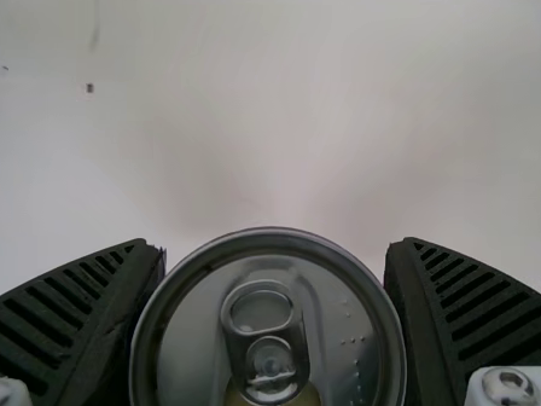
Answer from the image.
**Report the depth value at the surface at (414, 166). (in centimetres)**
Roughly 34.2 centimetres.

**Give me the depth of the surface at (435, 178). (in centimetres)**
Approximately 34.2 centimetres.

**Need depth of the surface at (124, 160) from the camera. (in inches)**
It's roughly 13.3 inches from the lens.

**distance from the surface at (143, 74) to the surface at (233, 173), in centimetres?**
Roughly 9.6 centimetres in a straight line.

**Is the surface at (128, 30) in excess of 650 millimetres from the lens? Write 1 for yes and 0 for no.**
0

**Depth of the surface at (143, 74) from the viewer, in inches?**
Maybe 13.5 inches.

